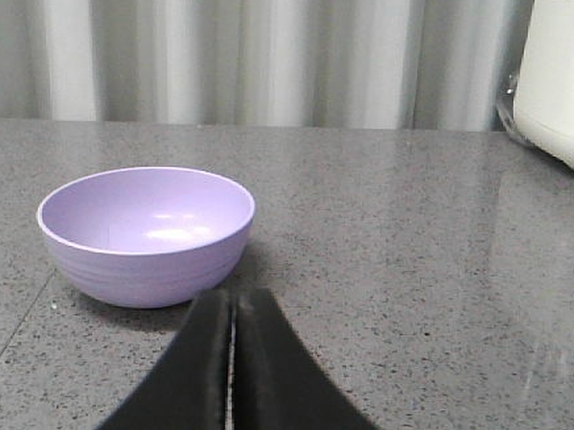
gripper advance needed to reach the bowl	12 inches.
the bowl horizontal side vs hand	Left.
